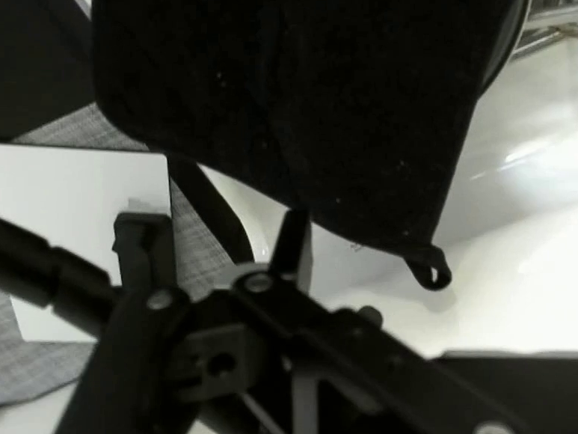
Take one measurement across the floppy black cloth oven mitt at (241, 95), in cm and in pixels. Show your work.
Actual size ≈ 17.4 cm
Edges: (96, 95), (478, 95)
Size in the image = 478 - 96 = 382 px
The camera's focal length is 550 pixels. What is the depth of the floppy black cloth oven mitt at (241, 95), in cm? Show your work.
Distance = focal length × actual size / size in the image = 550 × 17.4 / 382 = 25.1 cm
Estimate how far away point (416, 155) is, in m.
0.253
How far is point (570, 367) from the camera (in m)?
0.091
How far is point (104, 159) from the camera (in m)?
0.583
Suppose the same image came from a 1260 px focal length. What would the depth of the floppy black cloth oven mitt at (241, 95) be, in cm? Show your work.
Distance = focal length × actual size / size in the image = 1260 × 17.4 / 382 = 57.4 cm
